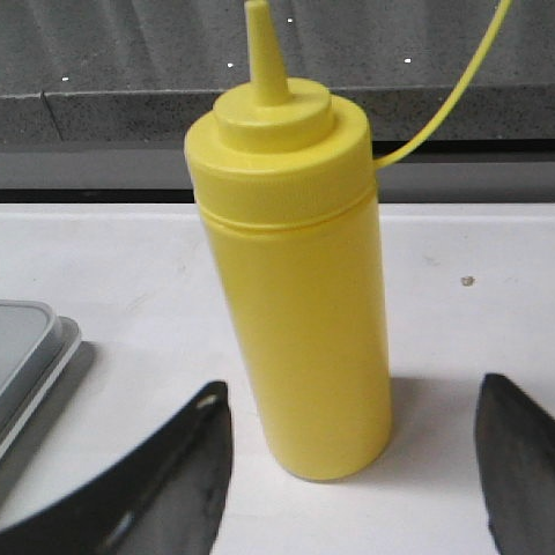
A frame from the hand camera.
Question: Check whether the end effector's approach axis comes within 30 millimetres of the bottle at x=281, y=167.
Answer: nope

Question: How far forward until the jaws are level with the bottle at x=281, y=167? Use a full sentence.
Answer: Projected onto the approach axis, the distance from the fingertips to the bottle at x=281, y=167 comes to 65 millimetres.

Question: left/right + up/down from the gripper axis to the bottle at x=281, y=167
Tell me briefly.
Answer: Move 24 millimetres to the left and 39 millimetres up.

